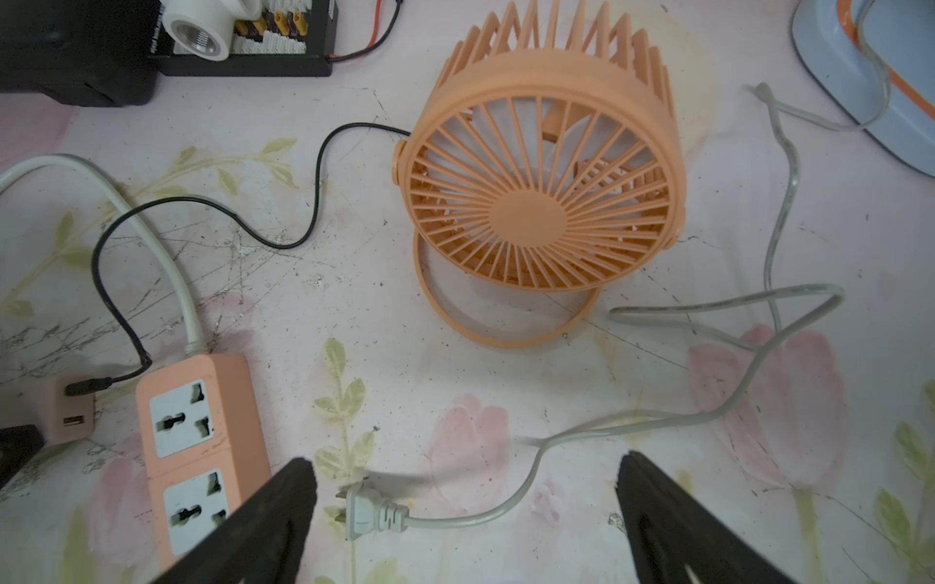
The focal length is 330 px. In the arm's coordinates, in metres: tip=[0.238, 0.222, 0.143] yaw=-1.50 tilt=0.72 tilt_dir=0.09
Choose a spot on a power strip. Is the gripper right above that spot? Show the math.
Power strip: pixel (196, 404)
Going straight down, the gripper lands at: (467, 418)
Error right in the picture ≈ -0.163 m
Error up in the picture ≈ 0.008 m
Picture right, in the arm's axes = (cos(yaw), sin(yaw)) = (cos(-1.50), sin(-1.50)) = (0.071, -0.997)
Picture up, in the arm's axes = (-sin(yaw), cos(yaw)) = (0.997, 0.071)
Move = error right × picture right + error up × picture up = -0.163 × (0.071, -0.997) + 0.008 × (0.997, 0.071) = (-0.004, 0.163) m
Goal = tip + move = (0.238, 0.222) + (-0.004, 0.163) = (0.234, 0.385) m
Length of the move = √((-0.004)² + 0.163²) = 0.163 m
Lined up (within 0.02 m)? 0.163 ≥ 0.02, so no
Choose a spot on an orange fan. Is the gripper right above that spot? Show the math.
Orange fan: pixel (540, 167)
Going straight down, the gripper lands at: (467, 418)
Error right in the picture ≈ 0.029 m
Error up in the picture ≈ 0.101 m
Picture right, in the arm's axes = (cos(yaw), sin(yaw)) = (cos(-1.50), sin(-1.50)) = (0.071, -0.997)
Picture up, in the arm's axes = (-sin(yaw), cos(yaw)) = (0.997, 0.071)
Move = error right × picture right + error up × picture up = 0.029 × (0.071, -0.997) + 0.101 × (0.997, 0.071) = (0.103, -0.022) m
Goal = tip + move = (0.238, 0.222) + (0.103, -0.022) = (0.341, 0.200) m
Length of the move = √(0.103² + (-0.022)²) = 0.105 m
Lined up (within 0.02 m)? 0.105 ≥ 0.02, so no
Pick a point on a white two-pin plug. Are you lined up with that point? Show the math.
White two-pin plug: pixel (371, 514)
Going straight down, the gripper lands at: (467, 418)
Error right in the picture ≈ -0.057 m
Error up in the picture ≈ -0.049 m
Picture right, in the arm's axes = (cos(yaw), sin(yaw)) = (cos(-1.50), sin(-1.50)) = (0.071, -0.997)
Picture up, in the arm's axes = (-sin(yaw), cos(yaw)) = (0.997, 0.071)
Move = error right × picture right + error up × picture up = -0.057 × (0.071, -0.997) + (-0.049) × (0.997, 0.071) = (-0.053, 0.053) m
Goal = tip + move = (0.238, 0.222) + (-0.053, 0.053) = (0.185, 0.275) m
Length of the move = √((-0.053)² + 0.053²) = 0.075 m
Lined up (within 0.02 m)? 0.075 ≥ 0.02, so no
